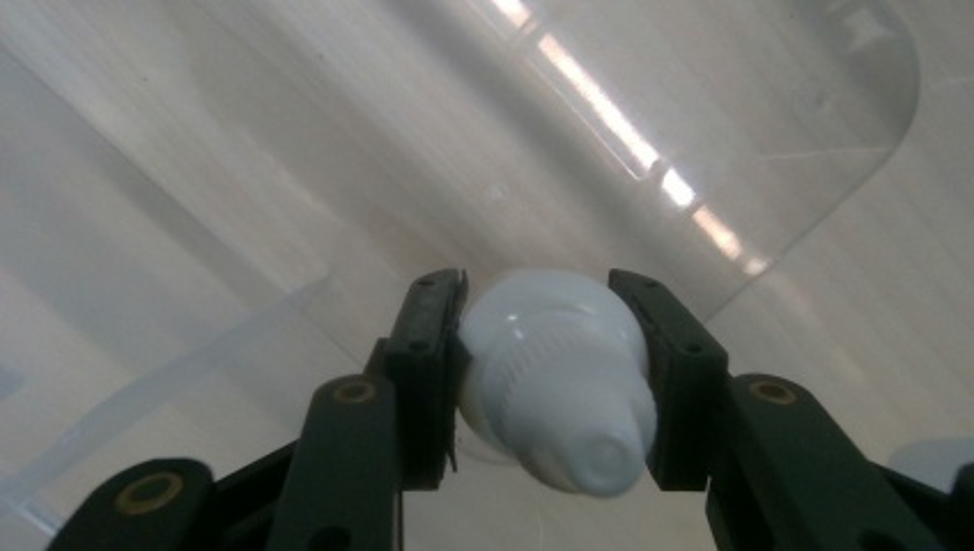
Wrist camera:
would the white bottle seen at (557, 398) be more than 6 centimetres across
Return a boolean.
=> false
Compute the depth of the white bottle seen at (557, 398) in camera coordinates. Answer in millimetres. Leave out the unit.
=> 67
